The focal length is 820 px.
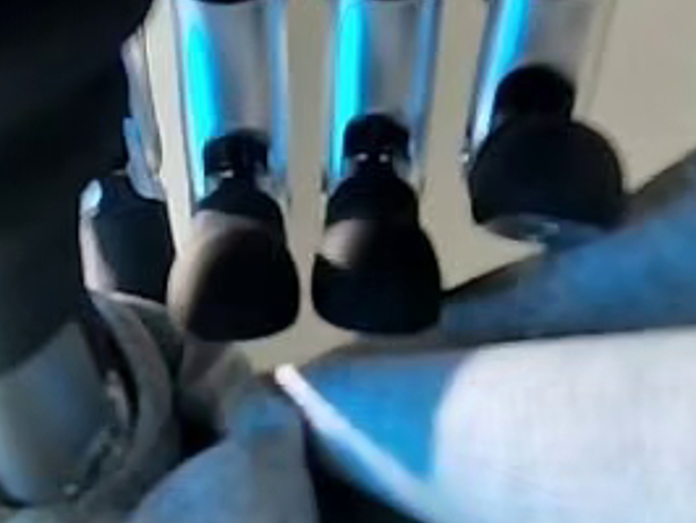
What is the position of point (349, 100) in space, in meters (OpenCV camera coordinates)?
(0.000, -0.028, 0.147)

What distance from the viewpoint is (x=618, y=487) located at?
0.231 feet

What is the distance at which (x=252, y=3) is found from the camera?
128 millimetres

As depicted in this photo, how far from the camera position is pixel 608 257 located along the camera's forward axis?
0.110m

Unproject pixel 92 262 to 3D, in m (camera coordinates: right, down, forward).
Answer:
(-0.049, 0.000, 0.154)

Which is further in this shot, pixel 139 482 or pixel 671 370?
pixel 139 482

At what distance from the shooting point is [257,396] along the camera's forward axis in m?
0.107

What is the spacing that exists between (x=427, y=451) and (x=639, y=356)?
0.023 metres

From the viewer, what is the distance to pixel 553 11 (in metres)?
0.119

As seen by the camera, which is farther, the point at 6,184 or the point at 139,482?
the point at 139,482

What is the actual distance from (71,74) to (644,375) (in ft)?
0.181

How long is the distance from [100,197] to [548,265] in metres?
0.084

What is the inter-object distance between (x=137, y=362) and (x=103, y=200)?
0.053m

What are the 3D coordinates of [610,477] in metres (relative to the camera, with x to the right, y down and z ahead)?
(0.022, 0.018, 0.071)

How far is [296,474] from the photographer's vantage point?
3.74 inches

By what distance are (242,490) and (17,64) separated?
5.2 cm

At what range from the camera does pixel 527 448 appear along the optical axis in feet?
0.256

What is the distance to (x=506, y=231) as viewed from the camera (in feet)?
0.399

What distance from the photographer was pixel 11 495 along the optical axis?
0.333 ft
